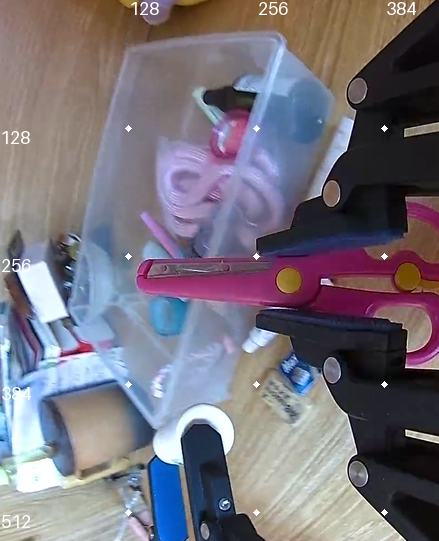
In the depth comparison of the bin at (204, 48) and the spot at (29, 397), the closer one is the bin at (204, 48).
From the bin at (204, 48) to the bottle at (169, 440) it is 22.6 cm.
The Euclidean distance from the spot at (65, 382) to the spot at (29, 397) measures 5.4 cm.
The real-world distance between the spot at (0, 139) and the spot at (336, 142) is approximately 32.0 cm.
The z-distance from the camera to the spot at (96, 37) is 29.4 cm.
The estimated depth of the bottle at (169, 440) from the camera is 13.5 cm.
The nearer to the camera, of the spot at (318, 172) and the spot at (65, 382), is the spot at (318, 172).
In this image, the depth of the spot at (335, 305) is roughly 11.1 cm.
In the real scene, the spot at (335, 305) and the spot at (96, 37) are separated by 37.1 cm, point to point.
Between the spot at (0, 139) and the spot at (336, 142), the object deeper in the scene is the spot at (0, 139).
